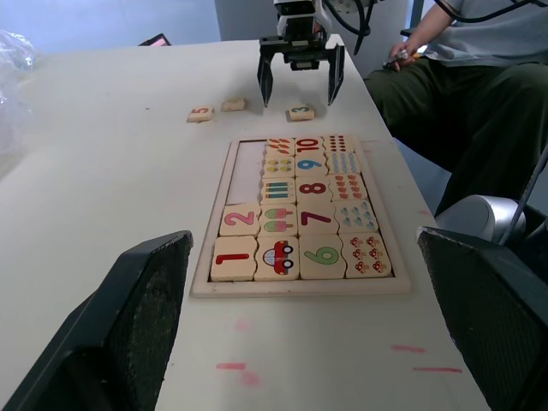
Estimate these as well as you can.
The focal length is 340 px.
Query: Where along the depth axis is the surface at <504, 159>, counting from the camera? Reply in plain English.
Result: Looks like 81.5 cm.
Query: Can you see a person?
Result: yes
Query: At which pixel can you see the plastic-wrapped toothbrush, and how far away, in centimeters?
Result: This photo doesn't show any plastic-wrapped toothbrush.
